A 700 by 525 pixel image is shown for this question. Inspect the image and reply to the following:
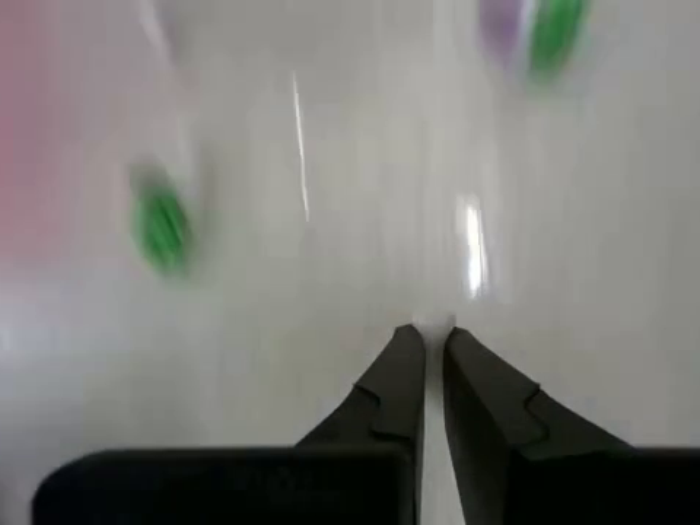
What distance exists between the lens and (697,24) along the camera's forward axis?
0.17 m

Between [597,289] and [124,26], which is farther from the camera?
[124,26]

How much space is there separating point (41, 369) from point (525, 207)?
191 mm

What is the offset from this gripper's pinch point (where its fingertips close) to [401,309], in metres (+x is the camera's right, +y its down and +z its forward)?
(0.000, -0.003, 0.065)

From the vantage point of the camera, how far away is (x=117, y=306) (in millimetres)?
185

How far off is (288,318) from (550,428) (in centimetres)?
12.7

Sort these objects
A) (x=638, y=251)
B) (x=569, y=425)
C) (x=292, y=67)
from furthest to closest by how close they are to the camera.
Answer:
(x=292, y=67) > (x=638, y=251) > (x=569, y=425)

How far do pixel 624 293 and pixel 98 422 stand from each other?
20.0cm

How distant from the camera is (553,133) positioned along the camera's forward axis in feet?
0.56

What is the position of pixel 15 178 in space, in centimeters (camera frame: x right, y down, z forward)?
(-12.9, -3.2, 19.4)

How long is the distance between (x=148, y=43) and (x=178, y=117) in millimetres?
33

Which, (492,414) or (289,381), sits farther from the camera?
(289,381)

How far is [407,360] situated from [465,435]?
0.02 metres

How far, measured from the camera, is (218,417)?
6.96 inches

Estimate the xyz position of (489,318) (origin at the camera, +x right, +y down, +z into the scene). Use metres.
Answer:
(0.051, 0.021, 0.169)

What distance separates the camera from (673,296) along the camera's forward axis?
162 millimetres

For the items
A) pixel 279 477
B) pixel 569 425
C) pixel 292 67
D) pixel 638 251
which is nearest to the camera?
pixel 279 477

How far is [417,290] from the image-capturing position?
17.3 cm

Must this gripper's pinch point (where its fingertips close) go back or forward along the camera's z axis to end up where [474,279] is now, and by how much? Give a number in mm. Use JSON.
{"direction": "forward", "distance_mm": 63}

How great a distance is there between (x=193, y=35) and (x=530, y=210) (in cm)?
14.7

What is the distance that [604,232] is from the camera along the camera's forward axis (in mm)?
167

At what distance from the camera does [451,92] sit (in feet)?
0.58

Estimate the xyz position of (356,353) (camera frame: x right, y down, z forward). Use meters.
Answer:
(0.003, 0.033, 0.173)

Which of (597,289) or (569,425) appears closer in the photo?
(569,425)

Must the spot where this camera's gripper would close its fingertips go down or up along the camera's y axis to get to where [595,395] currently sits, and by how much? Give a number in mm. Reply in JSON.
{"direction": "down", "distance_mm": 28}

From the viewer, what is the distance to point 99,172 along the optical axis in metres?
0.19

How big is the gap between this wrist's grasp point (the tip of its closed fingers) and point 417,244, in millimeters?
72
